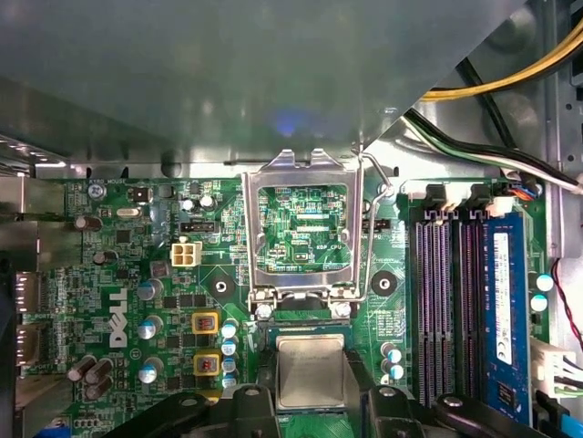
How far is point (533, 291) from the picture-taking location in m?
0.17

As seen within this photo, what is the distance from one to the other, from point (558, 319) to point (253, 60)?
198 millimetres

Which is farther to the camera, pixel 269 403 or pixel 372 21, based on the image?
pixel 269 403

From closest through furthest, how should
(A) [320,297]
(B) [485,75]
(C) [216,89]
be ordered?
1. (C) [216,89]
2. (A) [320,297]
3. (B) [485,75]

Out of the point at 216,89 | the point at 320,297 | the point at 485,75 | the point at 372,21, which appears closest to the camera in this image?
the point at 372,21

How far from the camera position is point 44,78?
7.9 cm

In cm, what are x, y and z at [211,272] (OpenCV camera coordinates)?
(-3.7, 2.2, 16.5)

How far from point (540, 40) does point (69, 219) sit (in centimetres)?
24.9

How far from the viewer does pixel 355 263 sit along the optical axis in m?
0.16

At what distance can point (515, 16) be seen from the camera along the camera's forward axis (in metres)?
0.19

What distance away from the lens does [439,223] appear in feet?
0.55

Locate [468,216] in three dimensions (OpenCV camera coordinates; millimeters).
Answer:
(78, -3, 158)

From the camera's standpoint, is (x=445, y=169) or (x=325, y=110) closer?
(x=325, y=110)

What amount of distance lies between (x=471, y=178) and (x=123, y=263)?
0.17 meters

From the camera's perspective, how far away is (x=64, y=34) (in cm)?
6.2

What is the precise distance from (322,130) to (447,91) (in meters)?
0.06

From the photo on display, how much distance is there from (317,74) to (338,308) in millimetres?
113

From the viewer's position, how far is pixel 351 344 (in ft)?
0.53

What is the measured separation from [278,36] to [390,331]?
14.2cm

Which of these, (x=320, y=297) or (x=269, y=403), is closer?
(x=269, y=403)

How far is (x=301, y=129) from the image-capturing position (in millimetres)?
119

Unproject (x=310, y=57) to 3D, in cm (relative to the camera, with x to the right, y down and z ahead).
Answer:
(0.4, -3.3, 7.1)

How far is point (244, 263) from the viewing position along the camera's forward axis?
0.17 metres
